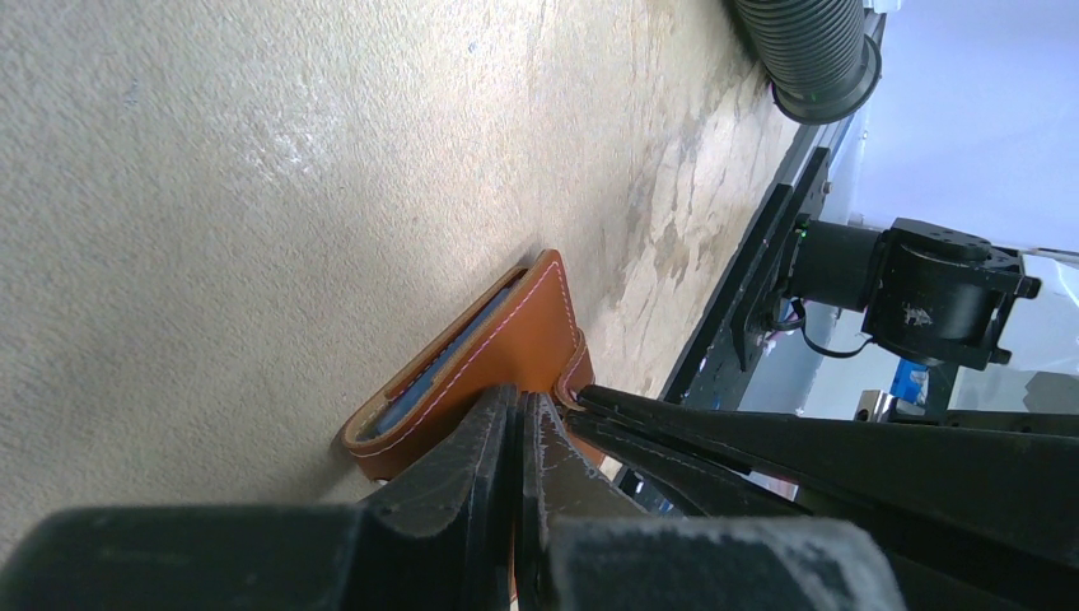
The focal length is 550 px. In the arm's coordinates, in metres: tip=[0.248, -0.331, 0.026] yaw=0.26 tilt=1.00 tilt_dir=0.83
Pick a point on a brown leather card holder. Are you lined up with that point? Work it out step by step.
Brown leather card holder: pixel (510, 343)
Spot straight below the gripper: (466, 378)
Gap right in the picture ≈ 0.005 m
Gap up in the picture ≈ 0.013 m
Picture right, in the arm's axes = (cos(yaw), sin(yaw)) = (cos(0.26), sin(0.26)) = (0.966, 0.257)
Picture up, in the arm's axes = (-sin(yaw), cos(yaw)) = (-0.257, 0.966)
Move = gap right × picture right + gap up × picture up = 0.005 × (0.966, 0.257) + 0.013 × (-0.257, 0.966) = (0.001, 0.014) m
New position = tip + move = (0.248, -0.331) + (0.001, 0.014) = (0.249, -0.317) m
Distance to move = √(0.001² + 0.014²) = 0.014 m
Lined up (within 0.02 m)? 0.014 < 0.02, so yes
